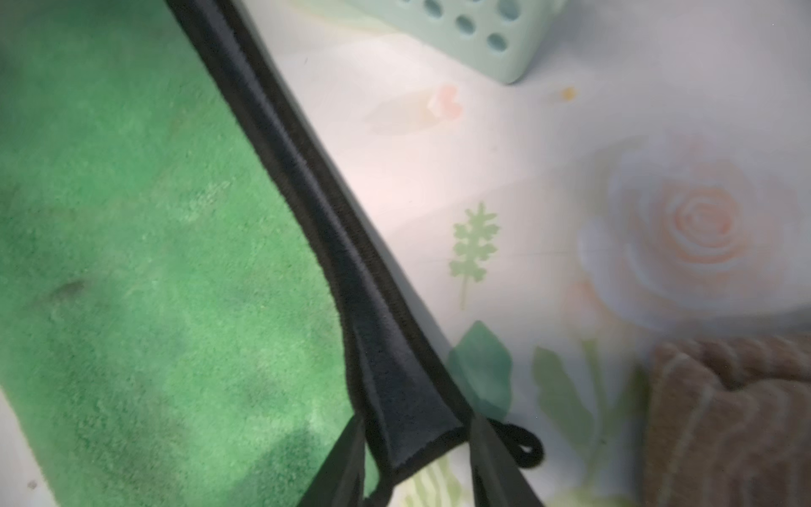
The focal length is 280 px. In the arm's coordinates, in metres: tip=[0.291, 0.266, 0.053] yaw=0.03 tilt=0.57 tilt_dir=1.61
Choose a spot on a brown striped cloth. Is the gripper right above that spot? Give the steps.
Brown striped cloth: at (727, 435)
Going straight down, the gripper lands at: (410, 386)
Gap right in the image ≈ 0.126 m
Gap up in the image ≈ -0.011 m
Image right, in the arm's axes = (cos(yaw), sin(yaw)) = (cos(0.03), sin(0.03)) = (1.000, 0.030)
Image up, in the arm's axes = (-sin(yaw), cos(yaw)) = (-0.030, 1.000)
Move = gap right * image right + gap up * image up = 0.126 * (1.000, 0.030) + (-0.011) * (-0.030, 1.000) = (0.126, -0.007) m
New position = tip + move = (0.291, 0.266) + (0.126, -0.007) = (0.417, 0.259) m
Distance to move = sqrt(0.126^2 + (-0.007)^2) = 0.126 m
Lined up (within 0.02 m)? 0.126 >= 0.02, so no
